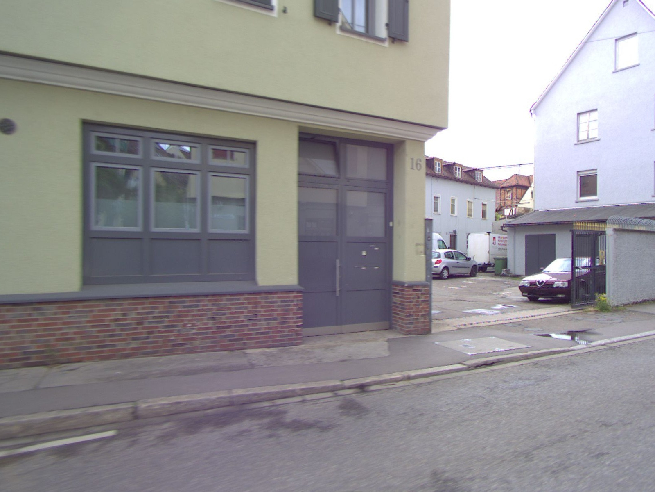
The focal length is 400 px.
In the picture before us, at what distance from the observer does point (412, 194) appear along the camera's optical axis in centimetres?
715

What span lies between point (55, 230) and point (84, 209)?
40cm

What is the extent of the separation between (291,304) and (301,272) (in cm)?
63

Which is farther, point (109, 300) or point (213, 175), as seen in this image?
point (213, 175)

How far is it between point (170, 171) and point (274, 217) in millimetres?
1619

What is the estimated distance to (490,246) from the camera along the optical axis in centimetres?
2451

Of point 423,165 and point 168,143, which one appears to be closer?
point 168,143

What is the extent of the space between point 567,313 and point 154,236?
920 centimetres

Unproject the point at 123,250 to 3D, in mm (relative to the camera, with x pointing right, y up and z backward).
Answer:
(-2713, -57, -5585)

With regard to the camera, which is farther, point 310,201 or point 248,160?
point 310,201

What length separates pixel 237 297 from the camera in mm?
5839

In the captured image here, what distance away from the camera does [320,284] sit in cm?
682

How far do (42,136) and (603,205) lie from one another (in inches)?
932

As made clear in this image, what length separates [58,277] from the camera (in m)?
5.20

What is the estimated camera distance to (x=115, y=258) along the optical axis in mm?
5541

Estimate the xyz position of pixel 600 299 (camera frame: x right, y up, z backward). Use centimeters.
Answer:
(736, -139, -1036)

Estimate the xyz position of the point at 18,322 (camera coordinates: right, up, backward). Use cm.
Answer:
(-360, -85, -498)

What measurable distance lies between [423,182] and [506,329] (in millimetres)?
3262

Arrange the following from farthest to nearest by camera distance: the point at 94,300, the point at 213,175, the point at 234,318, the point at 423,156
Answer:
the point at 423,156, the point at 213,175, the point at 234,318, the point at 94,300

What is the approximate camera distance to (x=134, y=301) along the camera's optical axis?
214 inches

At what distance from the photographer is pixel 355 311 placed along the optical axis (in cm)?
709

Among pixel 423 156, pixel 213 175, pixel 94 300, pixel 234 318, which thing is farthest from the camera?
pixel 423 156

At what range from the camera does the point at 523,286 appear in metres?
12.3
